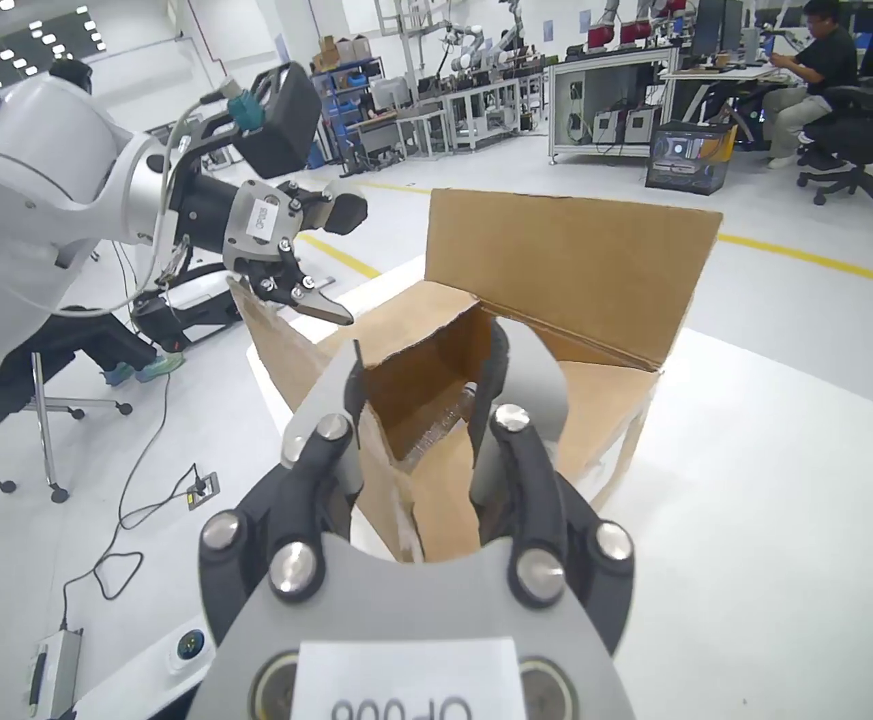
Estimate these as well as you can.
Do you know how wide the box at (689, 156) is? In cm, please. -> 51.4 centimeters
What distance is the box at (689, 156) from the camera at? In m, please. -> 2.115 meters
